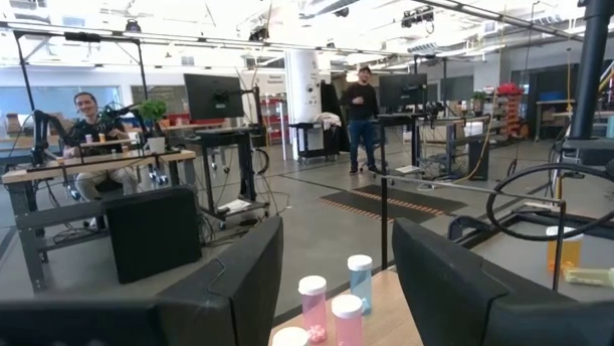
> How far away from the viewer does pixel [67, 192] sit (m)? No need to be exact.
~2.66 meters
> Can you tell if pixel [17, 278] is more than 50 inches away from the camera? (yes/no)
Yes
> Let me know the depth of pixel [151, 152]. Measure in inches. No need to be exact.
~88 inches
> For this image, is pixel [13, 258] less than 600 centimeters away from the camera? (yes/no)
Yes
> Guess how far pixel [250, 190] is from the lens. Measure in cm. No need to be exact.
~313 centimeters
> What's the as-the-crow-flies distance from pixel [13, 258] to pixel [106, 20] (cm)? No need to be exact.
~275 centimeters
